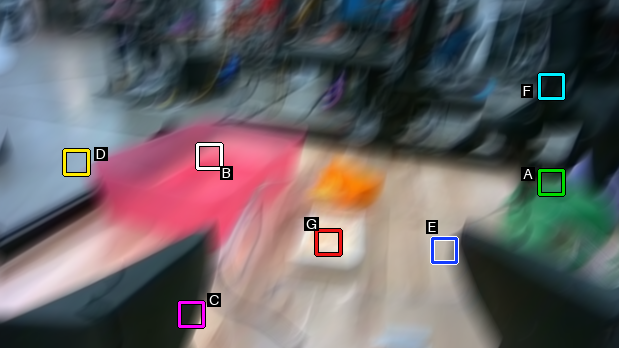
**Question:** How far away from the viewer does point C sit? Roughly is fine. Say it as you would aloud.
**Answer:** Nine centimetres.

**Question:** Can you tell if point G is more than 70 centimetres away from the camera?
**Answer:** No.

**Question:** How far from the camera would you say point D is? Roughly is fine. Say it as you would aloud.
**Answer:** Two hundred fifty-nine centimetres.

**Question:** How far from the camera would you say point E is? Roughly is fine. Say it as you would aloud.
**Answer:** Forty-one centimetres.

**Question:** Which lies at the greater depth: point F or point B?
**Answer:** Point B.

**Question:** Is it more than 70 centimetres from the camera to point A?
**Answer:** No.

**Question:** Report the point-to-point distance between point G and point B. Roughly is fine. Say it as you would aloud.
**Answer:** Thirty-four centimetres.

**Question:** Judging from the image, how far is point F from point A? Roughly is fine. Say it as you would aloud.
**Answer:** Thirteen centimetres.

